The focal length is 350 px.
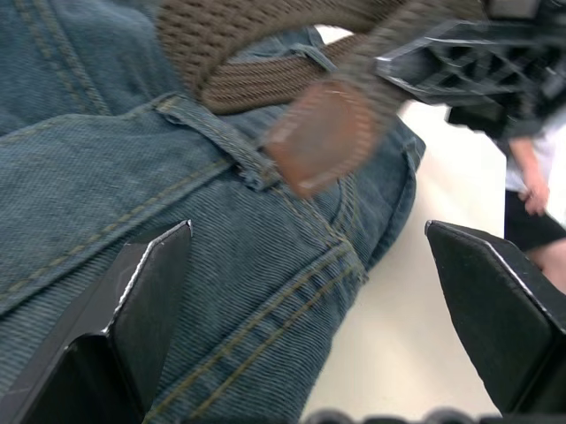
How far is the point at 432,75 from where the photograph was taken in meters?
0.120

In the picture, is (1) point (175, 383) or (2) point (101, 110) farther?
(2) point (101, 110)

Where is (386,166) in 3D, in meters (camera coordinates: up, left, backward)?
(0.032, -0.077, -0.255)

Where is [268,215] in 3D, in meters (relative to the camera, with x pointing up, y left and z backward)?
(-0.002, 0.005, -0.127)

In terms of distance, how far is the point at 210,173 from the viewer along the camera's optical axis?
12.2 centimetres

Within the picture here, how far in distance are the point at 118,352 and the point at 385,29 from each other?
12.1 cm

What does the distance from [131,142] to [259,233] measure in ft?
0.174

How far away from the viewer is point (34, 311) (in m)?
0.081

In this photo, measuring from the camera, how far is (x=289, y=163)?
0.424 ft

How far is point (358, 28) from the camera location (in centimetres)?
13.3

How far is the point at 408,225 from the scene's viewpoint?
0.266 metres

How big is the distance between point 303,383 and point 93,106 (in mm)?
124

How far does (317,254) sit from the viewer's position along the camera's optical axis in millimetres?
130

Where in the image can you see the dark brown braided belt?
[264, 53]

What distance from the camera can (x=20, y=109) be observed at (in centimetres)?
11.1

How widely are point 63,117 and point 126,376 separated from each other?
3.62 inches

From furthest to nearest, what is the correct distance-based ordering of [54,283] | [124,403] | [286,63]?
[286,63]
[54,283]
[124,403]

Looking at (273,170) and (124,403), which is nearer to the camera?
(124,403)
